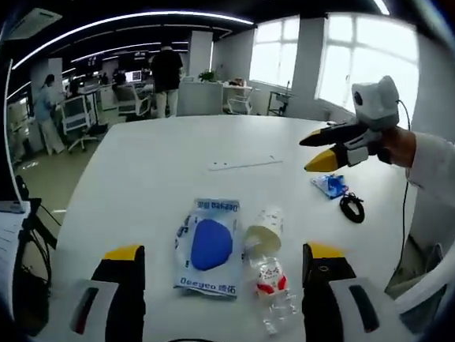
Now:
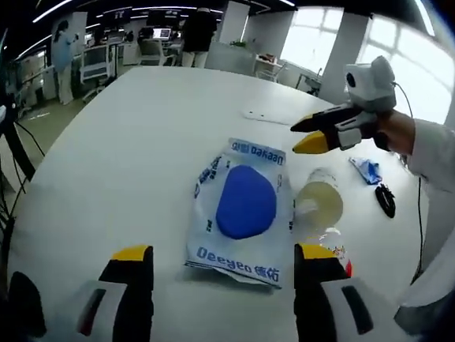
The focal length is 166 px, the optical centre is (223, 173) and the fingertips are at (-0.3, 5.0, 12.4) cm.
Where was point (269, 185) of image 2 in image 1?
[226, 229]
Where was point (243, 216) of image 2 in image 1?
[207, 255]
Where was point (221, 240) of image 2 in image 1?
[195, 272]
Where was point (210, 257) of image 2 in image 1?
[188, 282]
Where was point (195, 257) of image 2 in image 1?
[179, 283]
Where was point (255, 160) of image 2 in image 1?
[215, 213]
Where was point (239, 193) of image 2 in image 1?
[205, 240]
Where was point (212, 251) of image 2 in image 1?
[189, 279]
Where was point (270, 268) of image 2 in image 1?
[229, 286]
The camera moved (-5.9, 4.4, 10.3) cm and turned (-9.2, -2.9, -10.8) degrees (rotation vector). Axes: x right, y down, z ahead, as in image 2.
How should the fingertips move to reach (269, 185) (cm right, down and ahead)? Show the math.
In image 1: (226, 229)
Lens distortion: small
Without the rotation = (226, 229) rotated by (9.2, 2.9, 10.8) degrees = (226, 201)
Disparity in x = 226 − 269 = -43 px
Pixels from centre = 226 − 223 = 3 px
Depth = (focal length × move right − pixels from centre × move ahead) / disparity = (166 × (-5.9) − 3 × 10.3) / (-43) = (-979.4 − 30.9) / (-43) = -1010.3 / (-43) = 23.5 cm
Right of the camera = (x − centre x) × depth / focal length = (269 − 223) × 23.5 / 166 = 6.5 cm
Down from the camera = (y − centre y) × depth / focal length = (185 − 173) × 23.5 / 166 = 1.7 cm
Offset = (right, down, depth) − fingertips = (6.5, 1.7, 23.5) − (-0.3, 5.0, 12.4) = (6.8, -3.3, 11.1) cm
If I closed now, would that point be between the fingertips? no
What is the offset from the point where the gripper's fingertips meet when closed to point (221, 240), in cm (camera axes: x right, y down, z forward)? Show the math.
In image 1: (195, 272)
Lens distortion: too large to triangulate
Depth by eye ≈ 16.7 cm
Right of the camera ≈ -0.2 cm
Down from the camera ≈ 7.1 cm
Offset = (right, down, depth) − fingertips = (-0.2, 7.1, 16.7) − (-0.3, 5.0, 12.4) = (0.1, 2.1, 4.3) cm
If I closed now, would that point be between the fingertips? no
